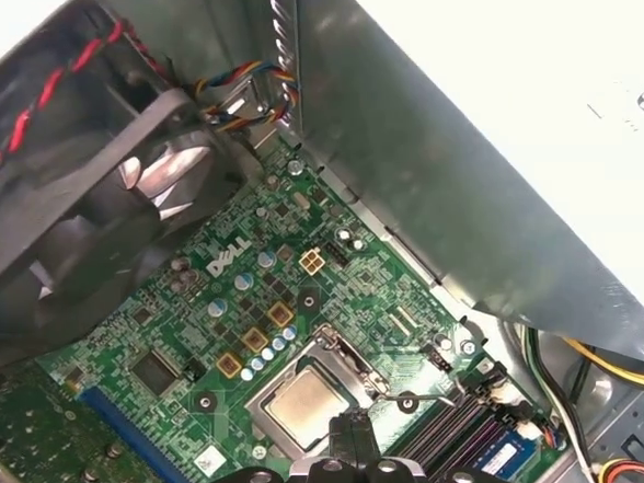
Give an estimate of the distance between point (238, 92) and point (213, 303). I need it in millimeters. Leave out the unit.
103
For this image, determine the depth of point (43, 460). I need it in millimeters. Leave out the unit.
164
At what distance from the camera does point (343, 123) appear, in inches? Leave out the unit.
6
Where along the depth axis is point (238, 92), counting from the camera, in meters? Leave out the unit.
0.19
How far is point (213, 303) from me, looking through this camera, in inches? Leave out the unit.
9
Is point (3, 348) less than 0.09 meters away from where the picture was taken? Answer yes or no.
No
